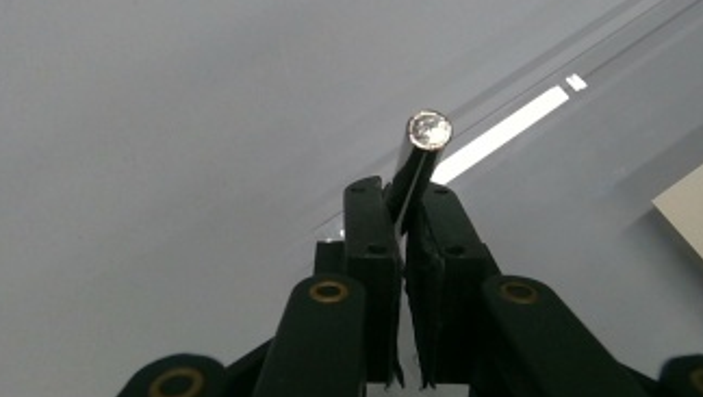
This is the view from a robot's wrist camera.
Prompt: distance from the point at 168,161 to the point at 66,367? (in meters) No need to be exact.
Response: 0.07 m

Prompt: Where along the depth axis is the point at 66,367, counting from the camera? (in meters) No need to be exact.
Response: 0.13 m

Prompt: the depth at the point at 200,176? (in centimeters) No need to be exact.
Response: 15 cm

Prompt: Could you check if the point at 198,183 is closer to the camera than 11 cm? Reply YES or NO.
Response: NO

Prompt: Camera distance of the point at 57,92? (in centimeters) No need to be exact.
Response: 16 cm

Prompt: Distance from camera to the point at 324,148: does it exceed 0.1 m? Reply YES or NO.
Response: YES

